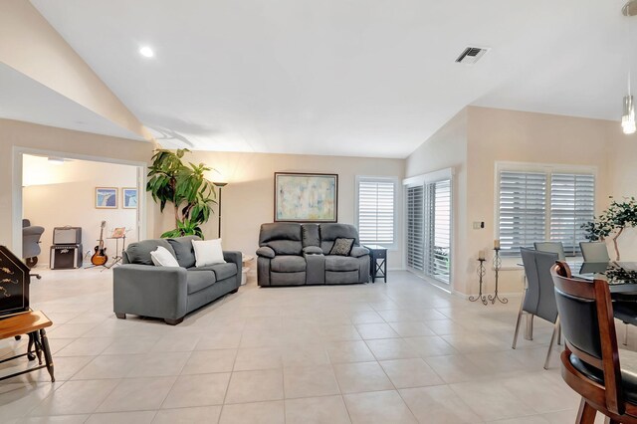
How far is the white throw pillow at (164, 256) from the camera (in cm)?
356.2
